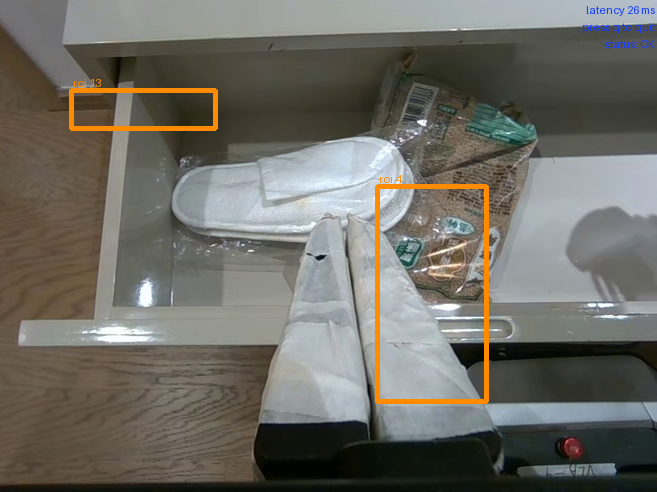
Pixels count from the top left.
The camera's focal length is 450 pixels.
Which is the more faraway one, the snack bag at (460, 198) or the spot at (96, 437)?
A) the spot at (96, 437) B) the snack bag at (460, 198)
A
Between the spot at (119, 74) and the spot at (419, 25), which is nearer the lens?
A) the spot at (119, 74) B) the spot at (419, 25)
B
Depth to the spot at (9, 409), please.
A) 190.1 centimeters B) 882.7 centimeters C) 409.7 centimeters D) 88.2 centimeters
D
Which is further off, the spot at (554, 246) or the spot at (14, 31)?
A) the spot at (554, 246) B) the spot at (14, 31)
B
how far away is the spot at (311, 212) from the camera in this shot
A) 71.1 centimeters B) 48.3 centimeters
B
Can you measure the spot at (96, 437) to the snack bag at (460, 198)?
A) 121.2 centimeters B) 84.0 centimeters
B
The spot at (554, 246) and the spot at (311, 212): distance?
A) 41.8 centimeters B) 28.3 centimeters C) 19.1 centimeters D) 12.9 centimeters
B
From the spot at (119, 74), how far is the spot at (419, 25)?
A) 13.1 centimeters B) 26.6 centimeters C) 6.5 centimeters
B
